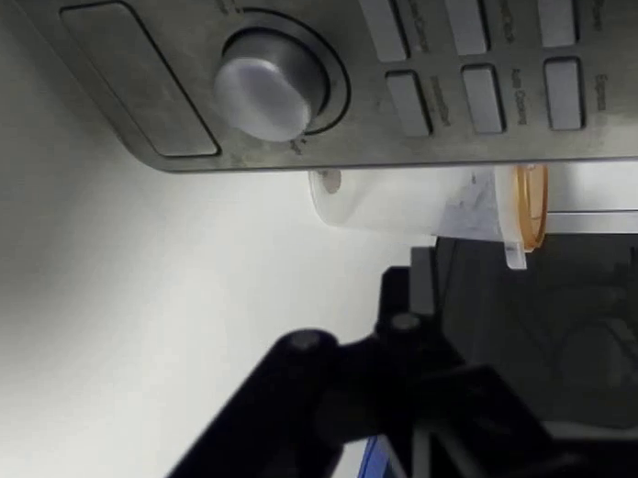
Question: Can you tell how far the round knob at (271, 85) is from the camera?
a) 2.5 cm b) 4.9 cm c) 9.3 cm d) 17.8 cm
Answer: d

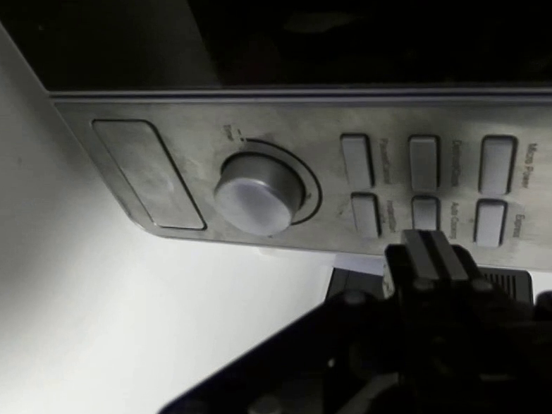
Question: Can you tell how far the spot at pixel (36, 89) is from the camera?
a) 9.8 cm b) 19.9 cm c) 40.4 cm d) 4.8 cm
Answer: b

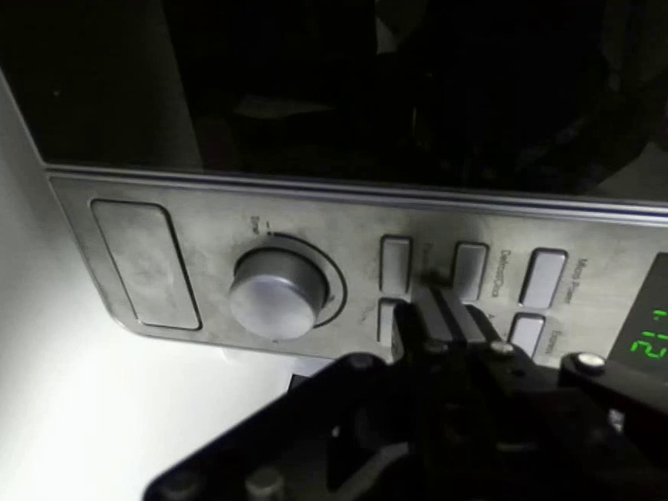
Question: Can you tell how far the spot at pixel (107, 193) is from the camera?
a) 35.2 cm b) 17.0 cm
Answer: b

